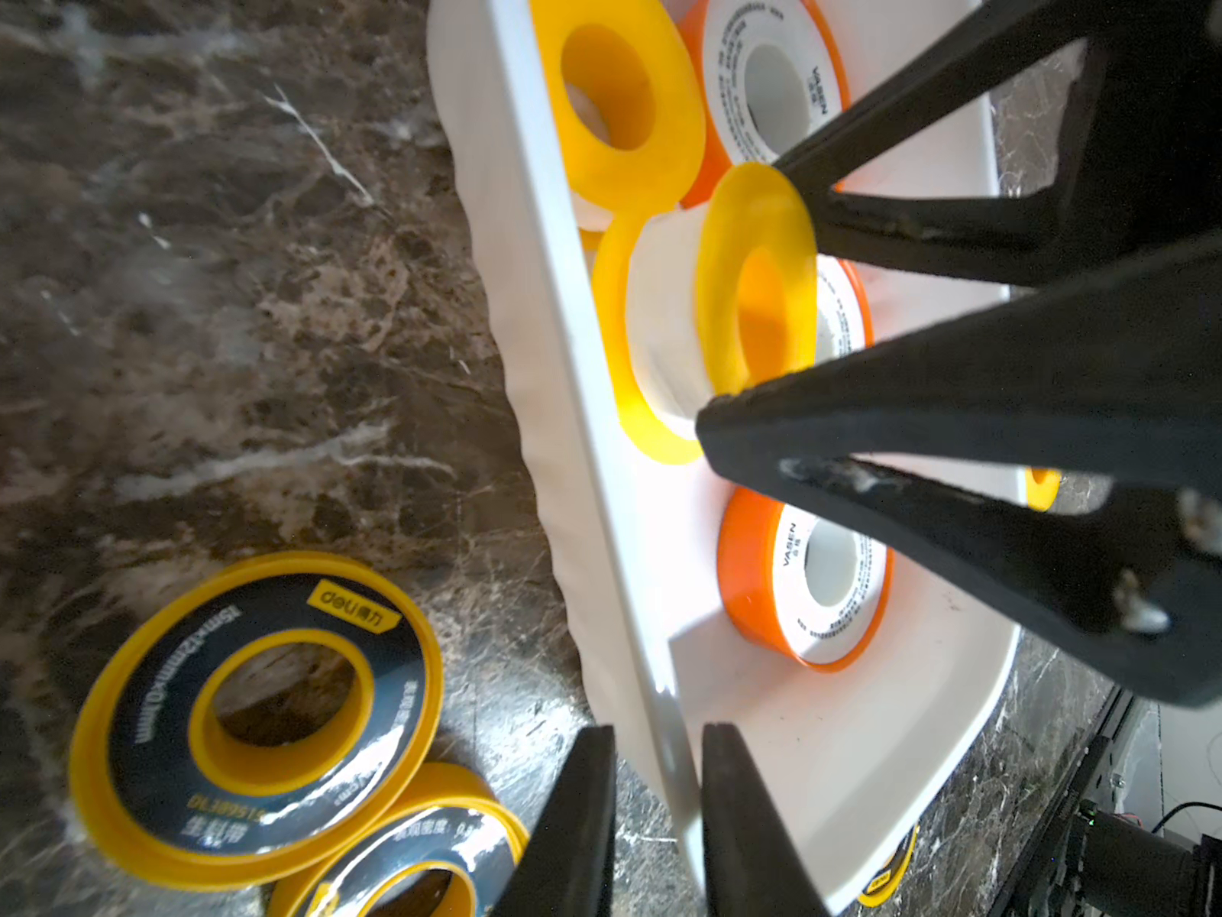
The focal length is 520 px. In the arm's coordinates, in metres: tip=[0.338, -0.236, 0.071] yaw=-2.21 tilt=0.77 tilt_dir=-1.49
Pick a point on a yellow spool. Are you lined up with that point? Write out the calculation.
Yellow spool: at (444, 810)
Spot straight below the gripper: (656, 748)
Gap right in the image ~ -0.026 m
Gap up in the image ~ -0.023 m
Image right, in the arm's axes = (cos(yaw), sin(yaw)) = (cos(-2.21), sin(-2.21)) = (-0.597, -0.803)
Image up, in the arm's axes = (-sin(yaw), cos(yaw)) = (0.803, -0.597)
Move = gap right * image right + gap up * image up = -0.026 * (-0.597, -0.803) + (-0.023) * (0.803, -0.597) = (-0.003, 0.035) m
Target = tip + move = (0.338, -0.236) + (-0.003, 0.035) = (0.335, -0.201) m
Distance to move = sqrt((-0.003)**2 + 0.035**2) = 0.035 m
Lined up (within 0.02 m)? 0.035 >= 0.02, so no
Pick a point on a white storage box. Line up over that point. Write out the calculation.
White storage box: at (862, 737)
Spot straight below the gripper: (656, 748)
Gap right in the image ~ 0.088 m
Gap up in the image ~ -0.030 m (measured parallel to the ground, though from here the point appears above the landing spot)
Image right, in the arm's axes = (cos(yaw), sin(yaw)) = (cos(-2.21), sin(-2.21)) = (-0.597, -0.803)
Image up, in the arm's axes = (-sin(yaw), cos(yaw)) = (0.803, -0.597)
Move = gap right * image right + gap up * image up = 0.088 * (-0.597, -0.803) + (-0.030) * (0.803, -0.597) = (-0.077, -0.053) m
Target = tip + move = (0.338, -0.236) + (-0.077, -0.053) = (0.261, -0.289) m
Distance to move = sqrt((-0.077)**2 + (-0.053)**2) = 0.093 m
Already lined up (within 0.02 m)? 0.093 >= 0.02, so no
